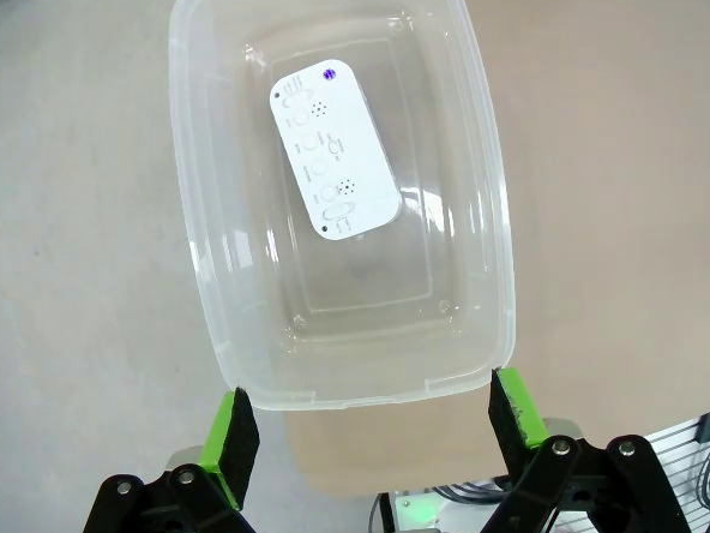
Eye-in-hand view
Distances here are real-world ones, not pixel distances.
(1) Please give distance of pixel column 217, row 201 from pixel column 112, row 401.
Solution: Around 156cm
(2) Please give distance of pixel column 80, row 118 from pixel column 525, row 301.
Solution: Around 161cm
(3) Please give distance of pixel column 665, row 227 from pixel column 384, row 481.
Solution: Around 38cm
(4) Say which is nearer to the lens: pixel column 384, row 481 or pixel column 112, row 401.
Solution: Pixel column 384, row 481
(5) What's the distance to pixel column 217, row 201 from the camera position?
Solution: Around 31cm
